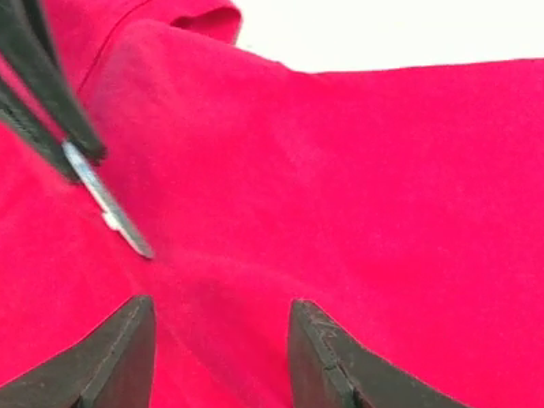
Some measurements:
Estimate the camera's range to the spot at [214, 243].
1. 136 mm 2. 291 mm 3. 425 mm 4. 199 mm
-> 2.
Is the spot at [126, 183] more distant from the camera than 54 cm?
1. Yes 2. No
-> 2.
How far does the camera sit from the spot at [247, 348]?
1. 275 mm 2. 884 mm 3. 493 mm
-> 1.
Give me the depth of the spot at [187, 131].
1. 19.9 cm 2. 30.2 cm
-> 2.
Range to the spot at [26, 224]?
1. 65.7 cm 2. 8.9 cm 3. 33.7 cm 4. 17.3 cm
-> 3.
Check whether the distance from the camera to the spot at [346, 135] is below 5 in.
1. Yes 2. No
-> 2.
